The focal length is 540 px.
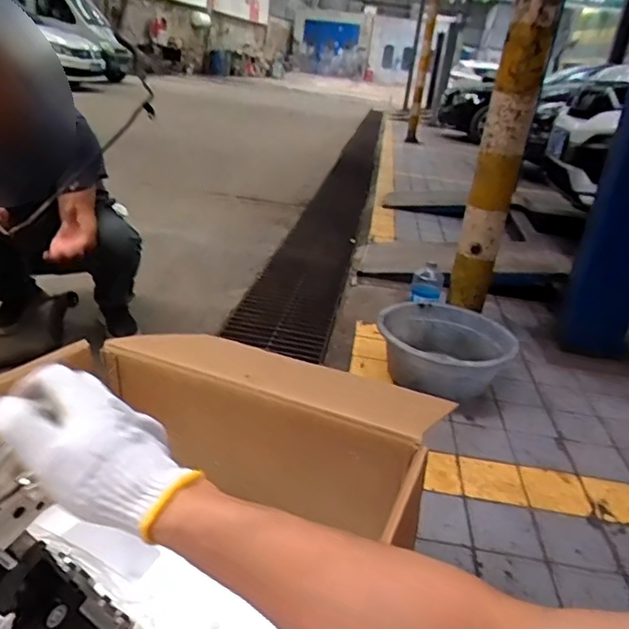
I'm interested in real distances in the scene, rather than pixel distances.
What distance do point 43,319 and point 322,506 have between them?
135.4cm

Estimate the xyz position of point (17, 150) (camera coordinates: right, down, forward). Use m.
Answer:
(-0.845, -0.468, 1.547)

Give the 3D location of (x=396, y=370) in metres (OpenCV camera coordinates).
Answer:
(0.247, 0.171, 1.643)

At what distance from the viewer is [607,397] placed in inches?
68.67

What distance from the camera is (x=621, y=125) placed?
2285mm

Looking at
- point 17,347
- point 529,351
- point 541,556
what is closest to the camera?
point 541,556

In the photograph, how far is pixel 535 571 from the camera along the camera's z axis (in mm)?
1101

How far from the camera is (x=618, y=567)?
43.99 inches

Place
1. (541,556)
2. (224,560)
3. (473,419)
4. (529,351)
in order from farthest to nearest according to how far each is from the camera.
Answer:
(529,351)
(473,419)
(541,556)
(224,560)

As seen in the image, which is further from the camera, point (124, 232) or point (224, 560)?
point (124, 232)

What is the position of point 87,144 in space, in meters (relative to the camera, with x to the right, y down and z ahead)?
(-0.615, -0.461, 1.474)

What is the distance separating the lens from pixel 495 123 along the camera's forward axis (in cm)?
176.6

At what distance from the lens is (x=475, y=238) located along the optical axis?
1.888 metres

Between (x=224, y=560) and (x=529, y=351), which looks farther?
(x=529, y=351)

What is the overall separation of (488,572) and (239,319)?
134.6 cm

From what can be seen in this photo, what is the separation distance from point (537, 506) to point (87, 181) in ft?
4.657

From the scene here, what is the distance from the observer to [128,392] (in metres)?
0.907

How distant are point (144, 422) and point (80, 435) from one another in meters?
0.055

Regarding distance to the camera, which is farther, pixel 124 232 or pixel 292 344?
pixel 292 344

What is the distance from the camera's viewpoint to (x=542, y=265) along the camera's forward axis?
248.3 centimetres

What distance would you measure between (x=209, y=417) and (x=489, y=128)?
4.757ft

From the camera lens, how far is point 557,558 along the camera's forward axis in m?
1.136

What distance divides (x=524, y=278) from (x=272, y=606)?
2284 mm
